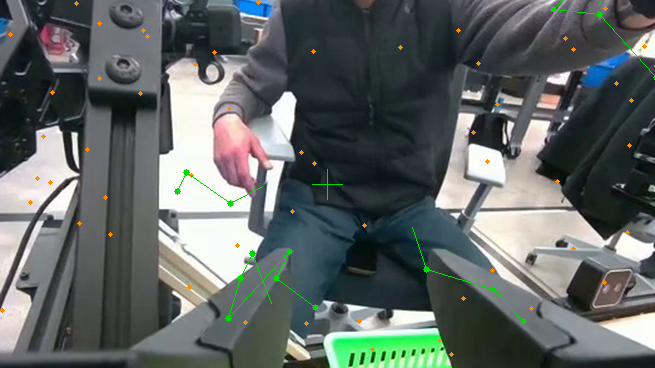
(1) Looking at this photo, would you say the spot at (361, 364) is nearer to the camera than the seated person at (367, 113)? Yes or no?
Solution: yes
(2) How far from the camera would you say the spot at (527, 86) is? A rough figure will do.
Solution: 3765 millimeters
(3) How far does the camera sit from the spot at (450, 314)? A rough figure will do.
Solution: 92 millimeters
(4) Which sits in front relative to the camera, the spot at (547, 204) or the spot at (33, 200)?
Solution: the spot at (33, 200)
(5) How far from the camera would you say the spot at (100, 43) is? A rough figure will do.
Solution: 127 millimeters
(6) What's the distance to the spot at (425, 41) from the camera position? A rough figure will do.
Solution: 731 millimeters
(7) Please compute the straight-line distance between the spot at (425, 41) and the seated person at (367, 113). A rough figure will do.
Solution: 163 millimeters
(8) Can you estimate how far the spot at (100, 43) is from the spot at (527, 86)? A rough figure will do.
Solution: 4198 millimeters
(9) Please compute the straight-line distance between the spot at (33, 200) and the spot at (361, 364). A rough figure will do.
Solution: 2102 millimeters
